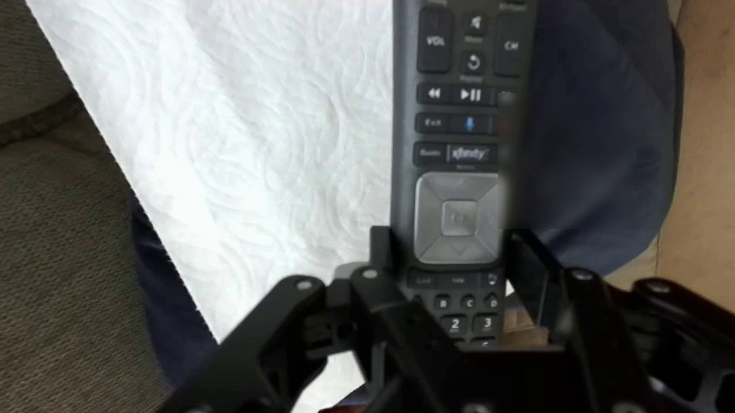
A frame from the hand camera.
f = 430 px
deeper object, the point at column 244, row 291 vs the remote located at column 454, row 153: point at column 244, row 291
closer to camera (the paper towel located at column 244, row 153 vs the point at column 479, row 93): point at column 479, row 93
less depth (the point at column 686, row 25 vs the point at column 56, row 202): point at column 56, row 202
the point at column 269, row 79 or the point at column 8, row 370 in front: point at column 269, row 79
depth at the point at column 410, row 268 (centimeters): 15.4
